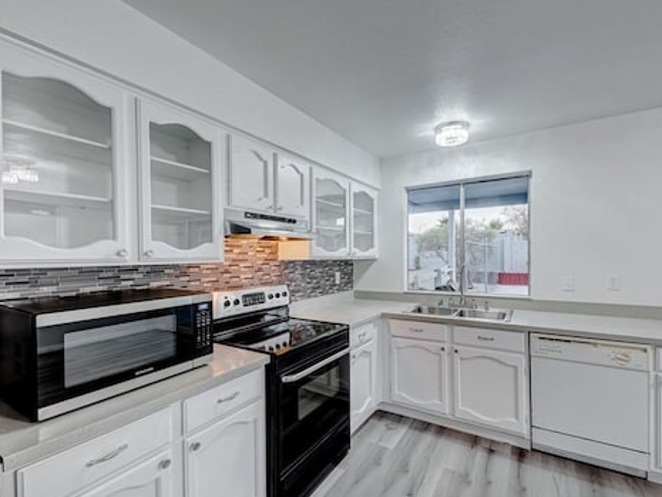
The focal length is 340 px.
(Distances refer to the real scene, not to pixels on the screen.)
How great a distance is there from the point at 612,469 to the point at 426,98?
8.48 ft

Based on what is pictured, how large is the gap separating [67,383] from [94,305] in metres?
0.25

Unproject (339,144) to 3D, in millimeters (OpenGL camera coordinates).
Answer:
(85, 844, -2864)

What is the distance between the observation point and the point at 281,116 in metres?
2.24

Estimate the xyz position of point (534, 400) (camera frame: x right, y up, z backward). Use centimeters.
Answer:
(138, -103, -220)

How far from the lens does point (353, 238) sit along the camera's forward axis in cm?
313

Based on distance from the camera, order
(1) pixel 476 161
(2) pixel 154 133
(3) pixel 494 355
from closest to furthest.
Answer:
(2) pixel 154 133 → (3) pixel 494 355 → (1) pixel 476 161

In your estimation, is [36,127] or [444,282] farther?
[444,282]

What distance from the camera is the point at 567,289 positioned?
2.59 metres

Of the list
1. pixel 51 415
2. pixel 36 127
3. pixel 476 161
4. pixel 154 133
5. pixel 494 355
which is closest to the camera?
pixel 51 415

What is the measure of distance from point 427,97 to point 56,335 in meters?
2.19

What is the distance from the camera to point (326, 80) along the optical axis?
2014 millimetres

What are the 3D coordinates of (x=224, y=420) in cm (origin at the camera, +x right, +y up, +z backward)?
(-44, -73, -144)

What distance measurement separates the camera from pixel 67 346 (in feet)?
3.69

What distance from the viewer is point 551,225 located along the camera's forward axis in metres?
2.68

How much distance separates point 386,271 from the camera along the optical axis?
11.5 feet

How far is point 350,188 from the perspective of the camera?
3056mm

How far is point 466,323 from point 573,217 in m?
1.21

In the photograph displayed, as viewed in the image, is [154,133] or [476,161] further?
[476,161]

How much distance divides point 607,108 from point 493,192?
96 cm

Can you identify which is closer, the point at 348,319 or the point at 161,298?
the point at 161,298

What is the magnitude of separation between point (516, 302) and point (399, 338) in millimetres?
1030

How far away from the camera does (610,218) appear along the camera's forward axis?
8.02 ft
